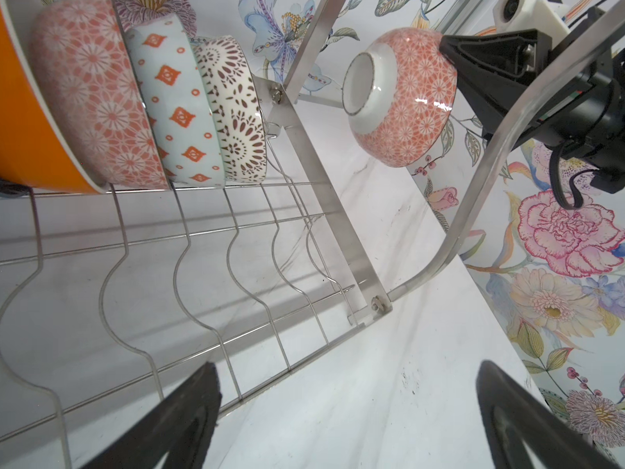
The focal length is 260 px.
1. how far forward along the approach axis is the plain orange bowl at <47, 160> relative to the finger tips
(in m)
Something like 0.075m.
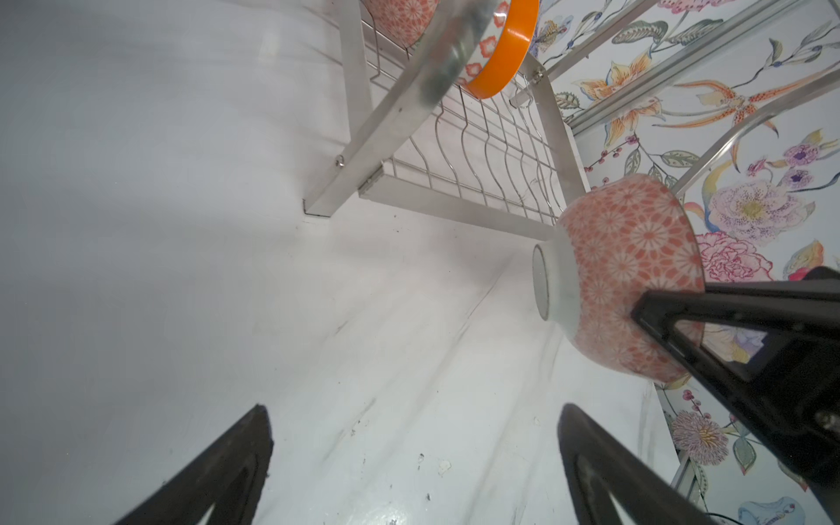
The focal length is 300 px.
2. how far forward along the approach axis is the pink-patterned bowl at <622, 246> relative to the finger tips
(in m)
Something like 0.070m.
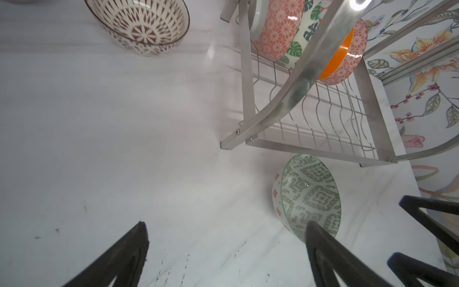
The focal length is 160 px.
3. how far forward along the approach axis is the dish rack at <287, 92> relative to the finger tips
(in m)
Something like 0.073m.
